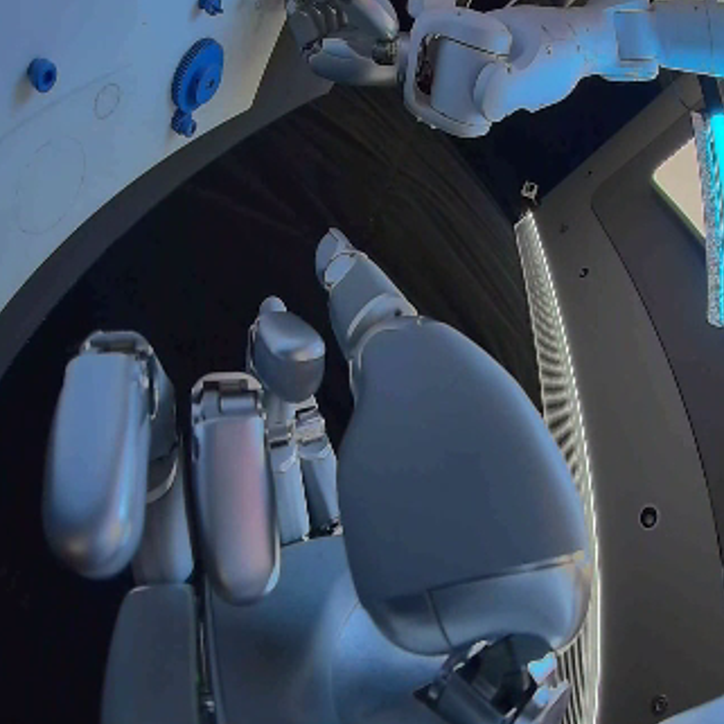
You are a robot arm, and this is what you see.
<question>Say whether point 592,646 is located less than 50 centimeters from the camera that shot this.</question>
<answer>no</answer>
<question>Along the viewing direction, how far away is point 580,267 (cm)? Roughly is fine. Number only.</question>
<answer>185</answer>
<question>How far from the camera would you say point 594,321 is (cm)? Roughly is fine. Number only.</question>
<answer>156</answer>
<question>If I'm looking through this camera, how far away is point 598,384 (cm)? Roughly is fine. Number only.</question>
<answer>136</answer>
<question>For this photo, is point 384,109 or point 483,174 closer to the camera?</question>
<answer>point 384,109</answer>
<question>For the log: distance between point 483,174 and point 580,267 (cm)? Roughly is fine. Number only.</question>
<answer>134</answer>
